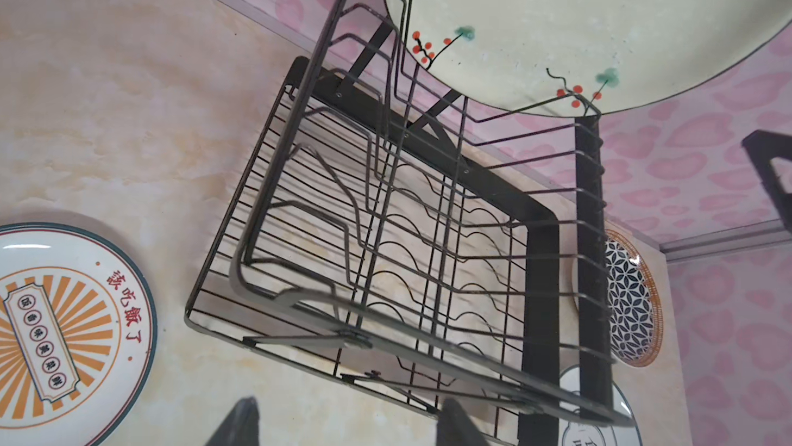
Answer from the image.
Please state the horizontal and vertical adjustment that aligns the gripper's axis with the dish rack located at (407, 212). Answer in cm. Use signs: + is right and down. (+8.1, +13.1)
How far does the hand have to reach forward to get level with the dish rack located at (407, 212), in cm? 36.4
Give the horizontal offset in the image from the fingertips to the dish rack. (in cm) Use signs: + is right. +8.1
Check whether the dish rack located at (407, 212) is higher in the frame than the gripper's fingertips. yes
